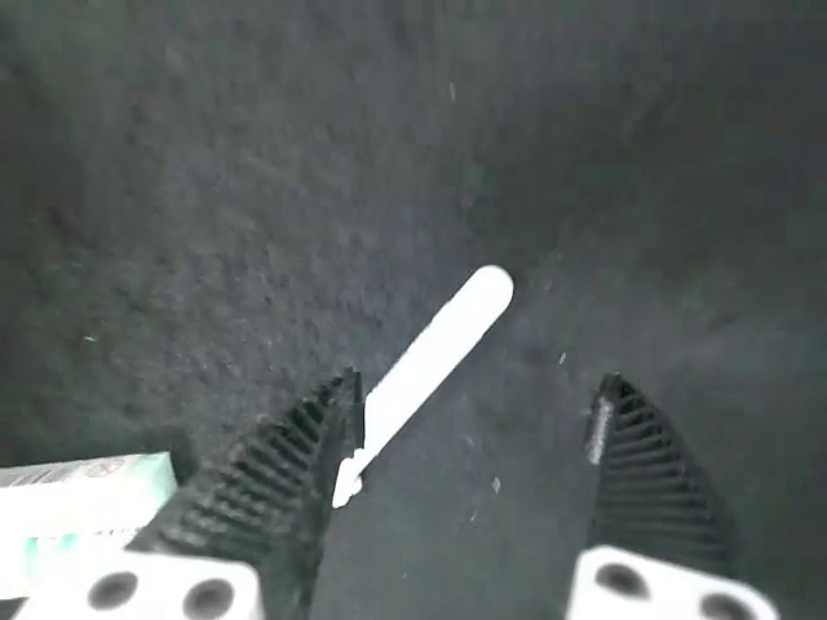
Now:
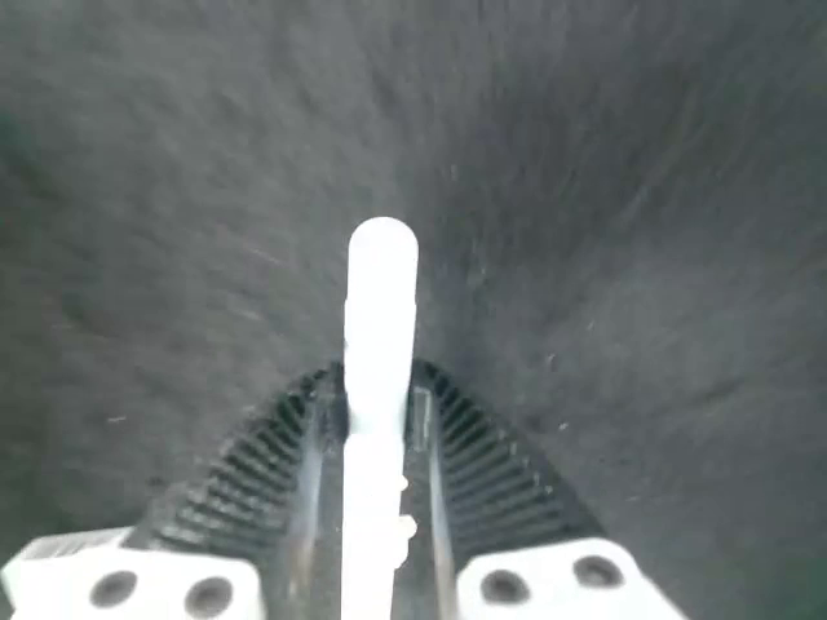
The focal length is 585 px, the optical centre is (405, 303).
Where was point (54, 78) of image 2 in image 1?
out of view
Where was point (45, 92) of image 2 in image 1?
out of view
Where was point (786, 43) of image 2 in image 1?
out of view
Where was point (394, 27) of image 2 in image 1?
out of view
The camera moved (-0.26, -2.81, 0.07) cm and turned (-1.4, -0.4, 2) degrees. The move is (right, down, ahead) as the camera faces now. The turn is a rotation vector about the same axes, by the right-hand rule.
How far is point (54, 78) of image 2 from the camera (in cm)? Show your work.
Same point in image 1: out of view, so can't triangulate
Estimated depth ≈ 15.2 cm
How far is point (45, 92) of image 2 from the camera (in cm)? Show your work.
Same point in image 1: out of view, so can't triangulate
Estimated depth ≈ 15.3 cm
